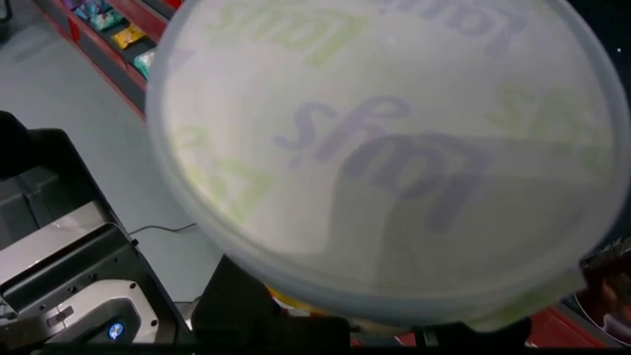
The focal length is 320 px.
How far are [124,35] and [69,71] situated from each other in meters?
1.03

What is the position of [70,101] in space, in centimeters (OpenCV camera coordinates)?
(-131.3, -41.9, 173.6)

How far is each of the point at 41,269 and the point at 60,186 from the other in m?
0.12

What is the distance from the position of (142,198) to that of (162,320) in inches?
45.79

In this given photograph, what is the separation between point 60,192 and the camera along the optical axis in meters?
0.46

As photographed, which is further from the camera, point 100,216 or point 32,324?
point 100,216

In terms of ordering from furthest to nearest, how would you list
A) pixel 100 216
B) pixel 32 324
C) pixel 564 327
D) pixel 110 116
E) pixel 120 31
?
pixel 110 116 > pixel 120 31 > pixel 100 216 > pixel 32 324 > pixel 564 327

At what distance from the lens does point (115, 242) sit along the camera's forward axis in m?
0.43

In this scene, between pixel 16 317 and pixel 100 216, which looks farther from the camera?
pixel 100 216

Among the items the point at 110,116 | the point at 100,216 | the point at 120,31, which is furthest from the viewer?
the point at 110,116

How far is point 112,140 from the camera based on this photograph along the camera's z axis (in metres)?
1.58

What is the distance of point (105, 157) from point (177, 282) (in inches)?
29.53

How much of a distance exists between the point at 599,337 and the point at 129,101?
1.84 meters

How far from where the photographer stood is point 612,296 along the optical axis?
0.660 feet

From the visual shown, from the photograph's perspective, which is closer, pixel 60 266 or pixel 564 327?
pixel 564 327

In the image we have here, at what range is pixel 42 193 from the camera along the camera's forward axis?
460 mm

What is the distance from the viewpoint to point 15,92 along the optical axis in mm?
1813

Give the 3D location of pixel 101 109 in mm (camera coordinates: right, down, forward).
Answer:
(-1112, -359, 1682)

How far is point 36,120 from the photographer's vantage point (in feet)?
5.54

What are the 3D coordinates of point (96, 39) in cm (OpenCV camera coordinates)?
(-81.6, -52.0, 120.5)

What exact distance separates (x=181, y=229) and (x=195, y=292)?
26.8 cm

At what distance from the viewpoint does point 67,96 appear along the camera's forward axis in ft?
5.75

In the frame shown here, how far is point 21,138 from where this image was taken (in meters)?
0.47
